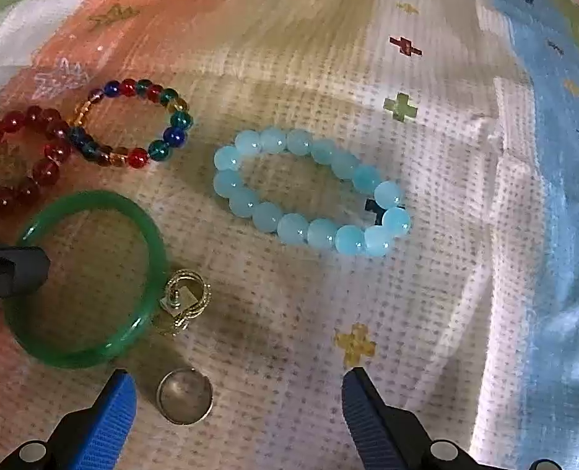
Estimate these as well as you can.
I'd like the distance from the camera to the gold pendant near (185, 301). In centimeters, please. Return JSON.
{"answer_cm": 13.2}

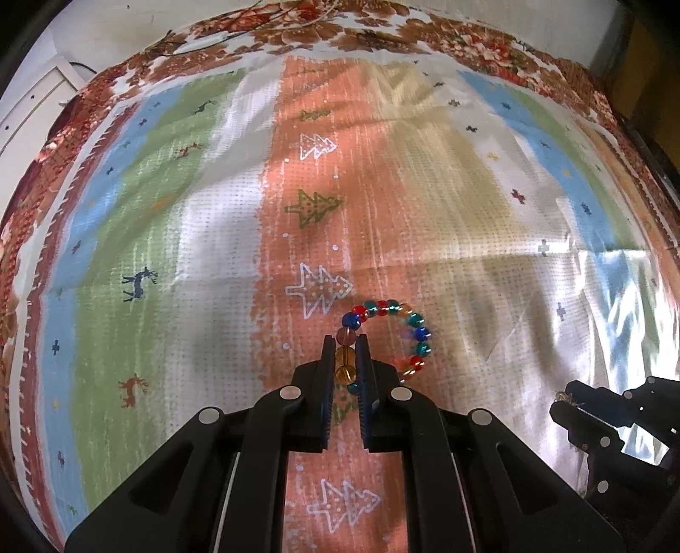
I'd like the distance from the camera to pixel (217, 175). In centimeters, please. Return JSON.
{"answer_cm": 20.2}

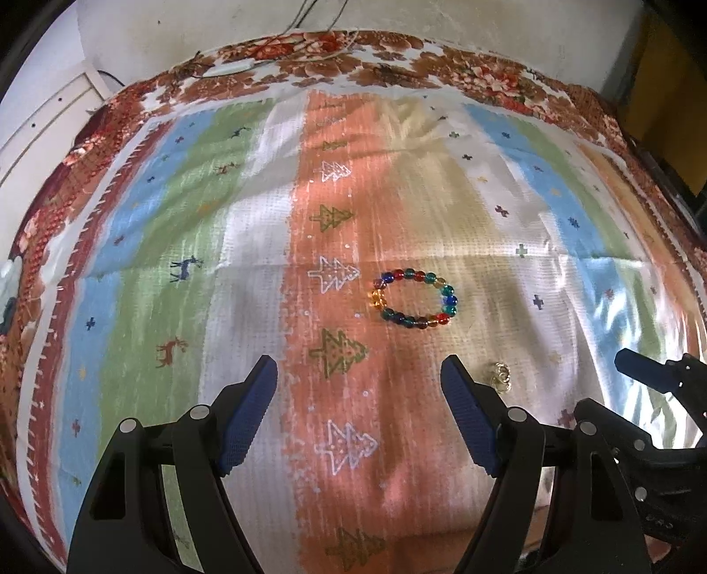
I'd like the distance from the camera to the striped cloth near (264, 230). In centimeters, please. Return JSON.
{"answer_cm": 24.7}

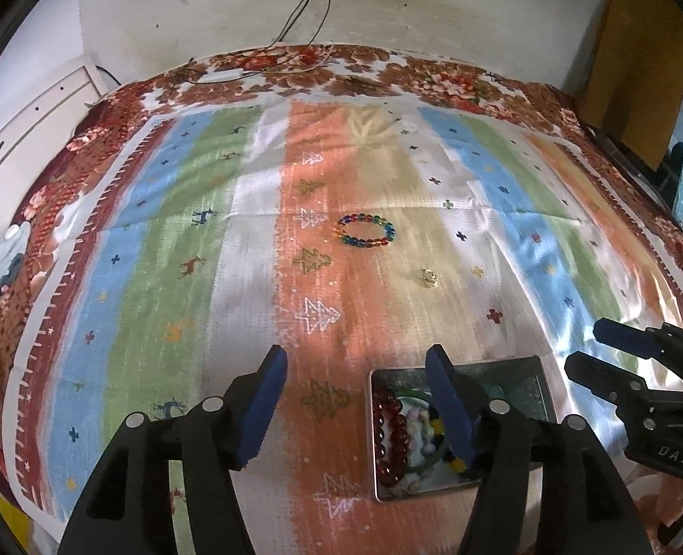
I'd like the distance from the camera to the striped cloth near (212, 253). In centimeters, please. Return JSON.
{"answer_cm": 30.3}

